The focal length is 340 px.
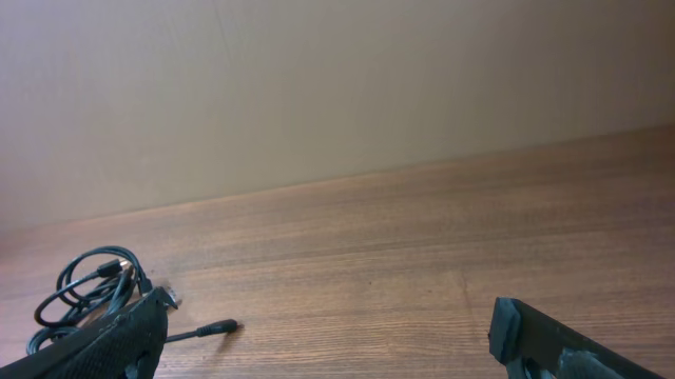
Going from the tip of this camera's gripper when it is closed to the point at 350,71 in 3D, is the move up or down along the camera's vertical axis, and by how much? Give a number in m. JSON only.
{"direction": "up", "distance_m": 0.226}

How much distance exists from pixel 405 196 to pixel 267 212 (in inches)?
8.99

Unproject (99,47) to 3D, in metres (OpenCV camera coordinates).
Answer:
(-0.395, -0.238, 0.570)

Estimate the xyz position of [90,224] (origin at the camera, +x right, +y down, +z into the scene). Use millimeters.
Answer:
(-506, 75, 702)

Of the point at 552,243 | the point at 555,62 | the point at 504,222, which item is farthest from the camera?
the point at 555,62

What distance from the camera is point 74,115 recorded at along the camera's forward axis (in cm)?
63.0

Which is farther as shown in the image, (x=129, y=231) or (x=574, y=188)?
(x=129, y=231)

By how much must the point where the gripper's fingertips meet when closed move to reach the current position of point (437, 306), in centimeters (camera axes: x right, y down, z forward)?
(9.7, 7.6, 22.6)

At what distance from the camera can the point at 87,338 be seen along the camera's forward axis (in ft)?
0.218

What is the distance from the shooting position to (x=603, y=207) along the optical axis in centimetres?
39.6

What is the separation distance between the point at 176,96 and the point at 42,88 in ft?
0.822

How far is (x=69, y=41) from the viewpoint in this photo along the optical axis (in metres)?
0.570

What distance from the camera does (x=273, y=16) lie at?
52.7 cm

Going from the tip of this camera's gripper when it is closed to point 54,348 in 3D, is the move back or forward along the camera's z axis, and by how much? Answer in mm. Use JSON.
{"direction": "back", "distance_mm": 32}

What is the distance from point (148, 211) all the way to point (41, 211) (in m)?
0.258

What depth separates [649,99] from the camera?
1.758 feet

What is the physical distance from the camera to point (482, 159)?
575 millimetres

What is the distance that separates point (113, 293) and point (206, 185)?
295 mm

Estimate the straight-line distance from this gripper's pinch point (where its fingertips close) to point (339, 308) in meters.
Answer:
0.265

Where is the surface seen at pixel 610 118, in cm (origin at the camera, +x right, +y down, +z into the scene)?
(45.1, -11.5, 55.3)

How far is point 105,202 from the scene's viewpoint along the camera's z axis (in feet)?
2.338

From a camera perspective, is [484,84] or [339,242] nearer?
[339,242]

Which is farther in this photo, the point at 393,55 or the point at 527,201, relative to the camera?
the point at 393,55

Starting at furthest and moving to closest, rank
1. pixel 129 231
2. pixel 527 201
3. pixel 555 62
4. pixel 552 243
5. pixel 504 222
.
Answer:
pixel 129 231 > pixel 555 62 > pixel 527 201 > pixel 504 222 > pixel 552 243

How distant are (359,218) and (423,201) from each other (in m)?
0.097

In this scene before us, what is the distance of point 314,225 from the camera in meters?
0.501

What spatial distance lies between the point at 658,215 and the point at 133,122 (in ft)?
2.560
